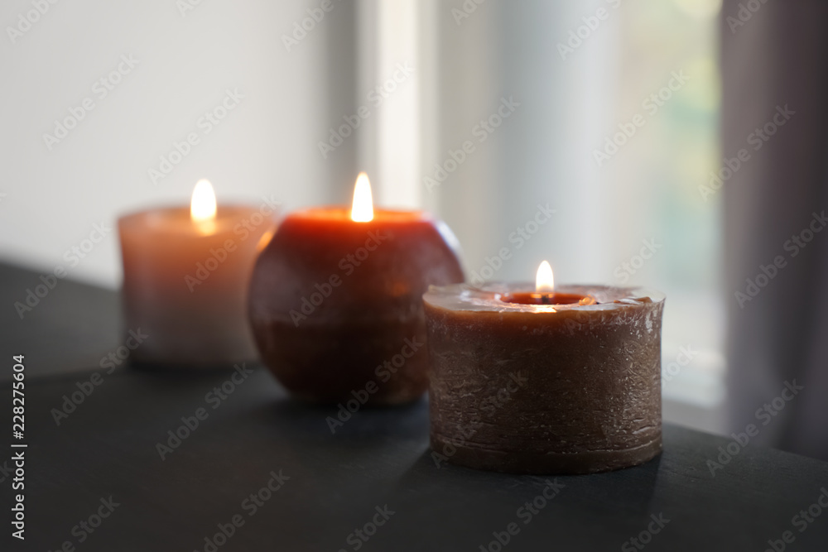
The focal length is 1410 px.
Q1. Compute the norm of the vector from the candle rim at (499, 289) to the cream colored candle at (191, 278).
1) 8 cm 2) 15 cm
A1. 2) 15 cm

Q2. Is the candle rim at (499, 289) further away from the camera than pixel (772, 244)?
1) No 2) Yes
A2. 1) No

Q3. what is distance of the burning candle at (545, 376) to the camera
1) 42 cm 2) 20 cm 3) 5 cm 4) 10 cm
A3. 1) 42 cm

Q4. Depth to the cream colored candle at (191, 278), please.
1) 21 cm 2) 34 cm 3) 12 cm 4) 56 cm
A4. 4) 56 cm

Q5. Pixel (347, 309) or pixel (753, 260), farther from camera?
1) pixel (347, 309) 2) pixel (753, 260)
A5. 2) pixel (753, 260)

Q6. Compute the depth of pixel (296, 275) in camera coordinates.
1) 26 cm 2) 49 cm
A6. 2) 49 cm

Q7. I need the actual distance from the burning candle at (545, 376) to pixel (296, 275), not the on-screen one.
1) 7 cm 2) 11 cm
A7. 2) 11 cm

